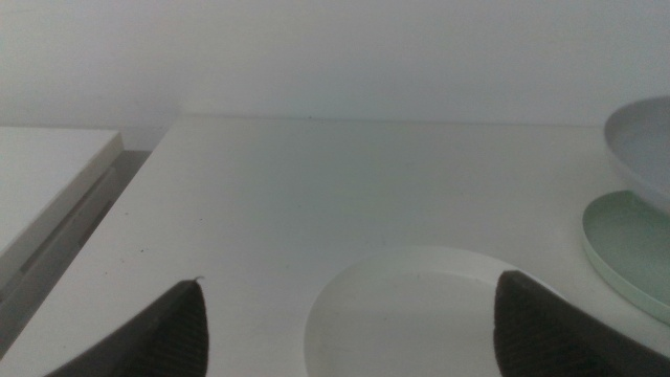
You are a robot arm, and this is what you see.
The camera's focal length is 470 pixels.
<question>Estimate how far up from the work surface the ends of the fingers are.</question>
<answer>About 16.0 cm.</answer>
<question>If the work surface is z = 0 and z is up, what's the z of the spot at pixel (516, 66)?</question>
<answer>About 7.6 cm.</answer>
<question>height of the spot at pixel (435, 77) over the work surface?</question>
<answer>About 6.0 cm.</answer>
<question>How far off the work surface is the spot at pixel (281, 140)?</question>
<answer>About 0.0 cm.</answer>
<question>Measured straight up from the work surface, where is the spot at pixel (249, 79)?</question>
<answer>About 5.0 cm.</answer>
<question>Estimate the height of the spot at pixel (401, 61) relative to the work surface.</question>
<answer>About 7.8 cm.</answer>
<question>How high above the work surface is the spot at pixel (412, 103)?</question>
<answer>About 2.5 cm.</answer>
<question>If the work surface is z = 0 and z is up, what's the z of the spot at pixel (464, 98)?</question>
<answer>About 3.4 cm.</answer>
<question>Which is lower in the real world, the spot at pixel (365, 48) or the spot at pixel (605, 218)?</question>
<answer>The spot at pixel (605, 218).</answer>
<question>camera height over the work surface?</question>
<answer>About 24.9 cm.</answer>
